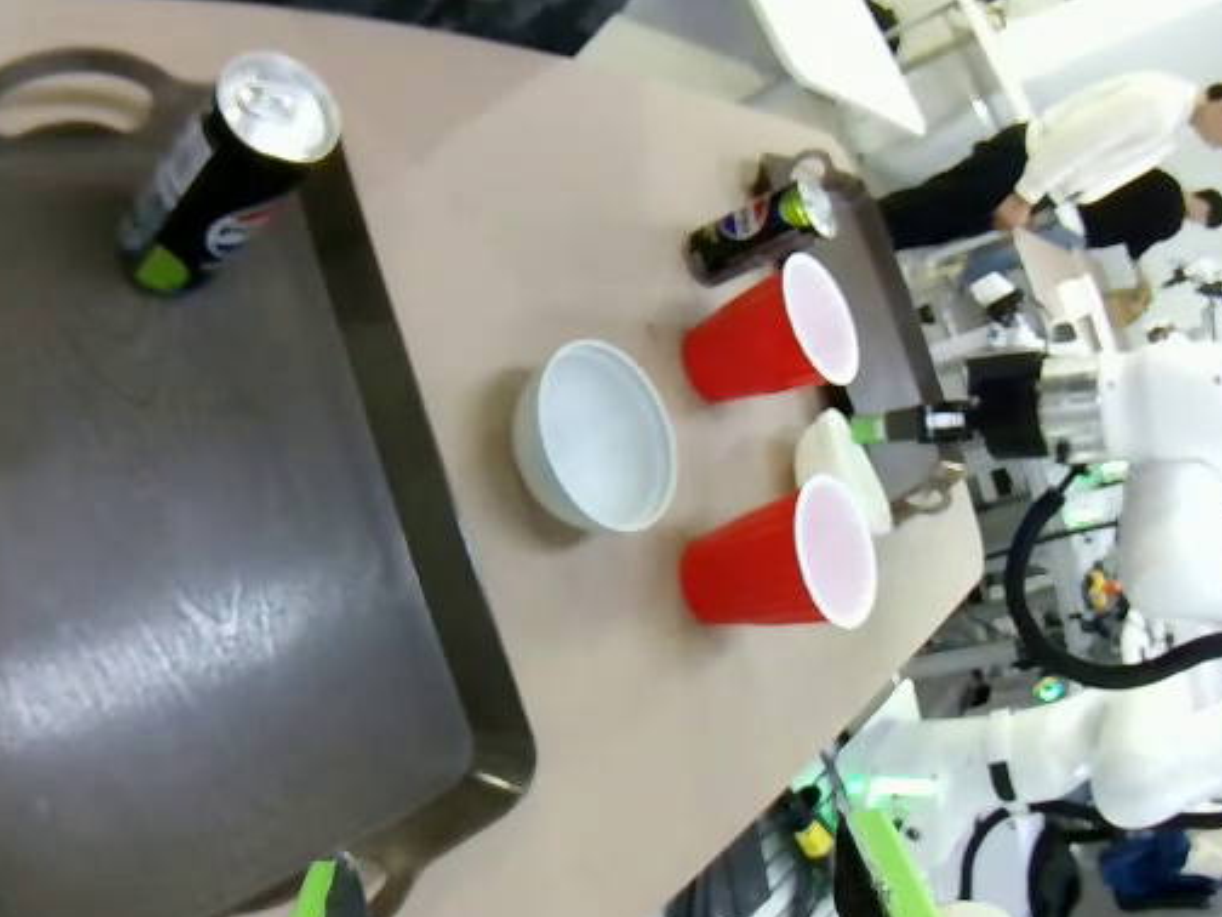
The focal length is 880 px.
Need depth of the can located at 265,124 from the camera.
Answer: 29.8 centimetres
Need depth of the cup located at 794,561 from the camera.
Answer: 50.7 centimetres
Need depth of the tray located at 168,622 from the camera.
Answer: 36.1 centimetres
